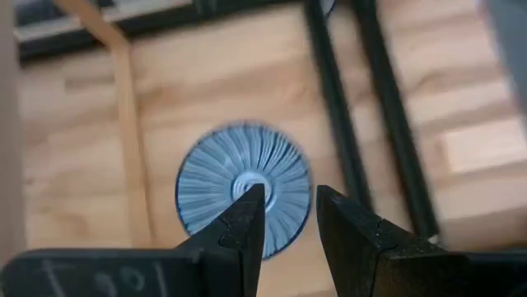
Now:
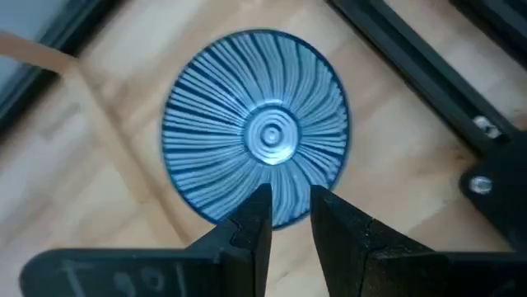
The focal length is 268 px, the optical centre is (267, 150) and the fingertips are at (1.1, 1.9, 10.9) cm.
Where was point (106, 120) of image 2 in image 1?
[133, 107]
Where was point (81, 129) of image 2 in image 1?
[106, 100]
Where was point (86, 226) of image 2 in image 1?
[69, 178]
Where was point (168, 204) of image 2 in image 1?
[150, 195]
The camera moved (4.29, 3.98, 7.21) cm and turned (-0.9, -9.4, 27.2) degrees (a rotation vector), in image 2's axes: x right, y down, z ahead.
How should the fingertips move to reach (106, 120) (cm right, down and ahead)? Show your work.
Same point in image 1: (133, 107)
Lens distortion: small
Corrected for the turn = (133, 107) rotated by (0.9, 9.4, -27.2) degrees = (177, 158)
Disparity in x = 177 − 106 = 71 px
Pixels from centre = 177 − 267 = -90 px
Depth = (focal length × move right − pixels from centre × move ahead) / disparity = (268 × 4.29 − (-90) × 7.21) / 71 = (1149.72 − (-648.9)) / 71 = 1798.62 / 71 = 25.3 cm
Right of the camera ≈ -15.4 cm
Down from the camera ≈ -2.8 cm
From the fingertips = (right, down, depth) − fingertips = (-15.4, -2.8, 25.3) − (1.1, 1.9, 10.9) = (-16.5, -4.7, 14.4) cm
Is that point where the fingertips would close? no
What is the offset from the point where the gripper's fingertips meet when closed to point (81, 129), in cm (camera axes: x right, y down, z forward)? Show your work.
Same point in image 1: (106, 100)
Lens distortion: small
Corrected for the turn = (106, 100) rotated by (0.9, 9.4, -27.2) degrees = (154, 163)
Disparity in x = 154 − 81 = 73 px
Pixels from centre = 154 − 267 = -113 px
Depth = (focal length × move right − pixels from centre × move ahead) / disparity = (268 × 4.29 − (-113) × 7.21) / 73 = (1149.72 − (-814.73)) / 73 = 1964.45 / 73 = 26.9 cm
Right of the camera ≈ -19.0 cm
Down from the camera ≈ -2.1 cm
From the fingertips = (right, down, depth) − fingertips = (-19.0, -2.1, 26.9) − (1.1, 1.9, 10.9) = (-20.1, -4.0, 16.0) cm
Is that point where the fingertips would close? no
